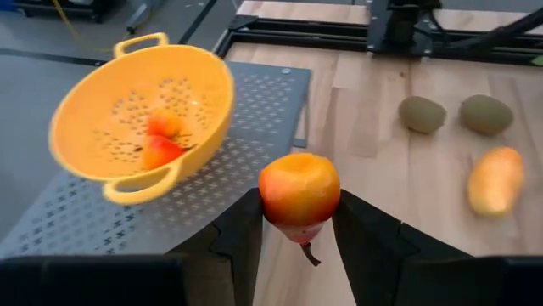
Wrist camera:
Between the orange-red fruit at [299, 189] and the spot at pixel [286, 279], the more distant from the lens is the spot at pixel [286, 279].
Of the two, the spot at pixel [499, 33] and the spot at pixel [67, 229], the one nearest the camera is the spot at pixel [67, 229].
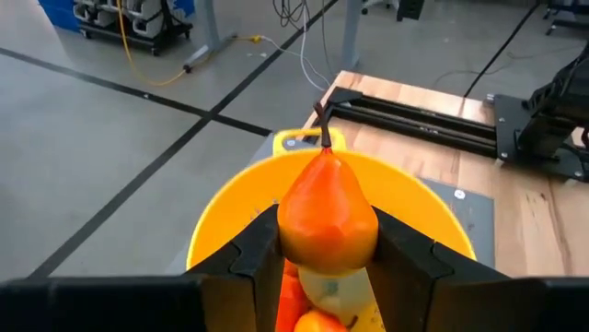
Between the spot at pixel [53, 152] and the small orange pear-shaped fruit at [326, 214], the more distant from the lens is the spot at pixel [53, 152].
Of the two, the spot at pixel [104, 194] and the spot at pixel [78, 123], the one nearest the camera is the spot at pixel [104, 194].
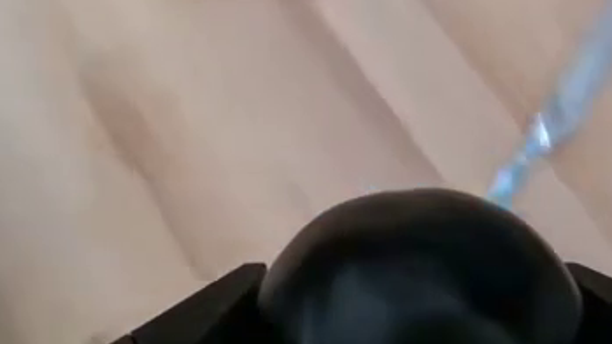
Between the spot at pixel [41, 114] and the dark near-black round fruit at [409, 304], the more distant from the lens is the spot at pixel [41, 114].
